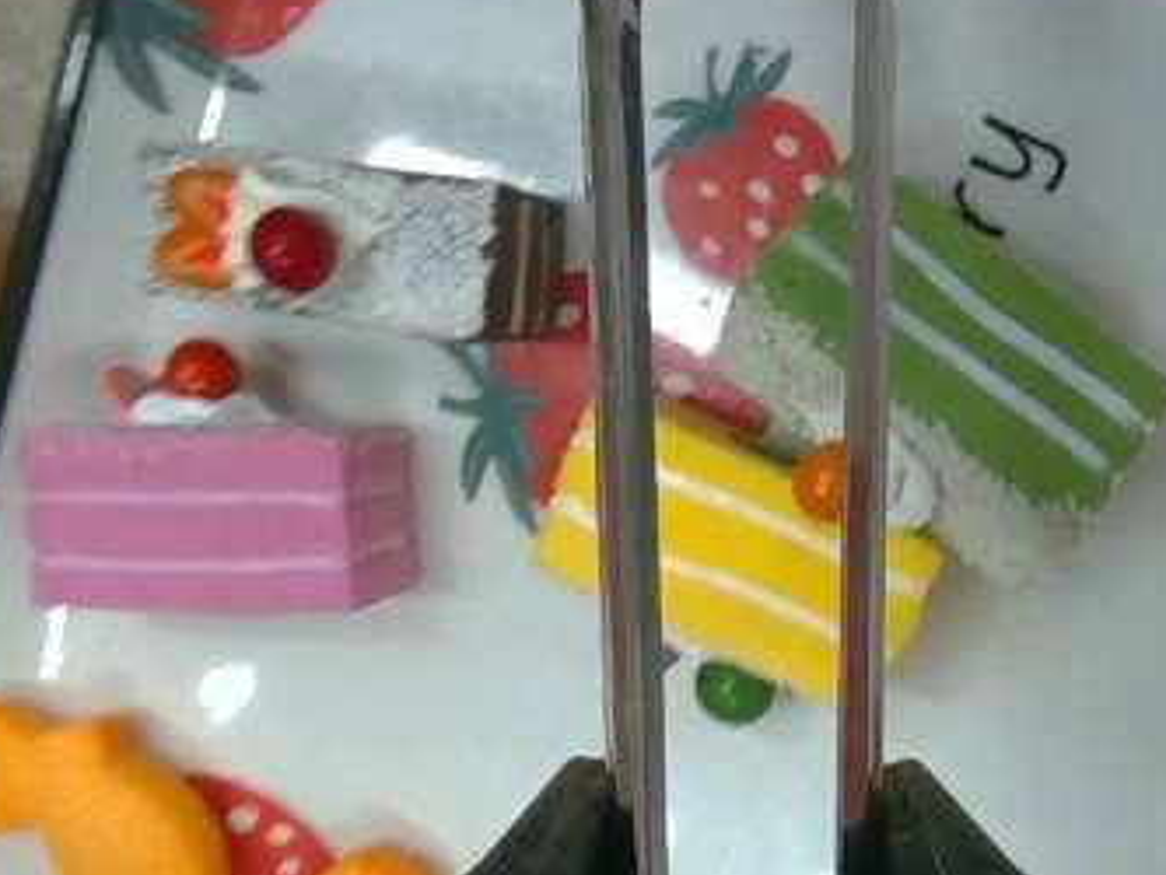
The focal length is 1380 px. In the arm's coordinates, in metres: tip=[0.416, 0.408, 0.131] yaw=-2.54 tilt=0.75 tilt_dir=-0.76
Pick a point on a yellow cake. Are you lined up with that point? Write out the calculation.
Yellow cake: pixel (747, 554)
Spot straight below the gripper: (847, 657)
Offset right in the image ≈ -0.017 m
Offset up in the image ≈ 0.018 m
Image right, in the arm's axes = (cos(yaw), sin(yaw)) = (cos(-2.54), sin(-2.54)) = (-0.824, -0.566)
Image up, in the arm's axes = (-sin(yaw), cos(yaw)) = (0.566, -0.824)
Move = offset right × image right + offset up × image up = -0.017 × (-0.824, -0.566) + 0.018 × (0.566, -0.824) = (0.024, -0.005) m
Goal = tip + move = (0.416, 0.408) + (0.024, -0.005) = (0.440, 0.403) m
Distance to move = √(0.024² + (-0.005)²) = 0.025 m
Lined up (within 0.02 m)? 0.025 ≥ 0.02, so no
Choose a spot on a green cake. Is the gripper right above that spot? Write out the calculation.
Green cake: pixel (1027, 411)
Spot straight below the gripper: (847, 657)
Offset right in the image ≈ 0.028 m
Offset up in the image ≈ 0.040 m
Image right, in the arm's axes = (cos(yaw), sin(yaw)) = (cos(-2.54), sin(-2.54)) = (-0.824, -0.566)
Image up, in the arm's axes = (-sin(yaw), cos(yaw)) = (0.566, -0.824)
Move = offset right × image right + offset up × image up = 0.028 × (-0.824, -0.566) + 0.040 × (0.566, -0.824) = (0.000, -0.049) m
Goal = tip + move = (0.416, 0.408) + (0.000, -0.049) = (0.416, 0.359) m
Distance to move = √(0.000² + (-0.049)²) = 0.049 m
Lined up (within 0.02 m)? 0.049 ≥ 0.02, so no
